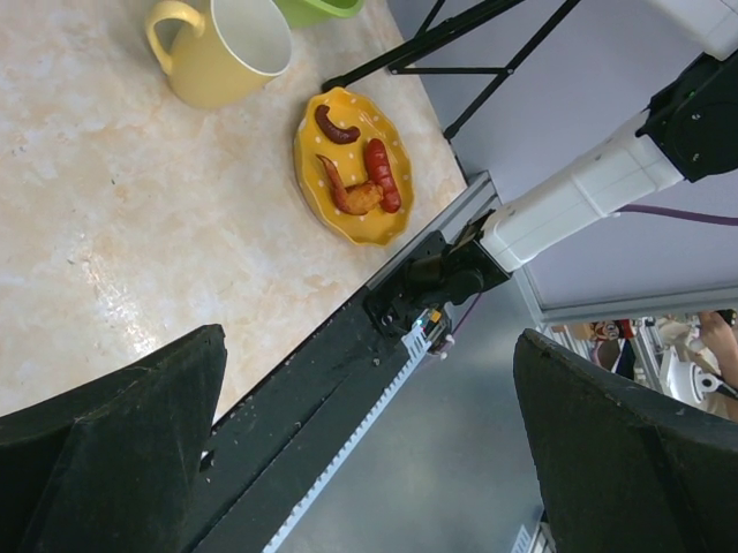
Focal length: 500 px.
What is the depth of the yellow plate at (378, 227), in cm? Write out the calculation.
Real span: about 19.2 cm
Edge pixels: (322, 94), (384, 245)
Span in pixels = sqrt((384 - 322)^2 + (245 - 94)^2) = 163 px
Depth = focal length * real span / span in pixels = 500 * 19.2 / 163 = 58.9 cm
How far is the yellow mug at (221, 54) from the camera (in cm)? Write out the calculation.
Real span: about 11.2 cm
Edge pixels: (155, 54), (290, 54)
Span in pixels = 290 - 155 = 135 px
Depth = focal length * real span / span in pixels = 500 * 11.2 / 135 = 41.5 cm
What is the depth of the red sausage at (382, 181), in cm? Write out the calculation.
Real span: about 9.4 cm
Edge pixels: (370, 139), (392, 212)
Span in pixels = sqrt((392 - 370)^2 + (212 - 139)^2) = 76 px
Depth = focal length * real span / span in pixels = 500 * 9.4 / 76 = 61.8 cm
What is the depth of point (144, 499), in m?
0.097
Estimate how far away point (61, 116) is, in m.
0.387
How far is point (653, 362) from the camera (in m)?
1.318
